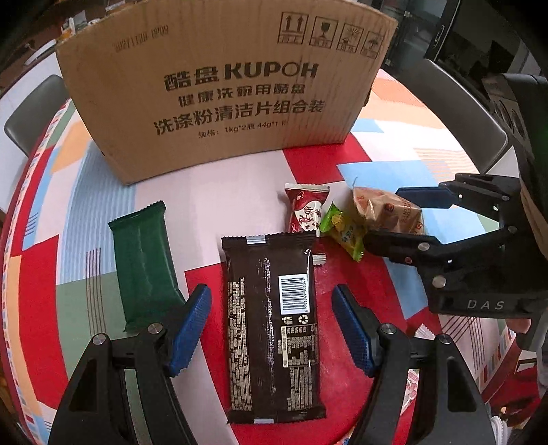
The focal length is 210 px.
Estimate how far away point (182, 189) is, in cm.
16.7
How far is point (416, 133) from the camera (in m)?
0.254
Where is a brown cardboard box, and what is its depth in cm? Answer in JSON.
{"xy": [223, 92], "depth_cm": 11.6}
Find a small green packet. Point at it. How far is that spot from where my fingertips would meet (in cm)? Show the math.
Where the fingertips would meet: pixel (271, 287), depth ≈ 13.1 cm
Small green packet: pixel (344, 231), depth ≈ 14.8 cm
Forward = object depth − fingertip depth = 14.8 − 13.1 = 1.7 cm
Right of the fingertips ≈ 5.4 cm
Down from the fingertips ≈ -3.6 cm
Total distance = √(forward² + right² + down²) = √(1.7² + 5.4² + (-3.6)²) = 6.7 cm
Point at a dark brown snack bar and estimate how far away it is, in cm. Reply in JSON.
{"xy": [272, 329], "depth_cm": 11.2}
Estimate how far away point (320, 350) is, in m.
0.125
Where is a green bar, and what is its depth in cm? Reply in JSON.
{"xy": [144, 260], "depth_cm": 13.0}
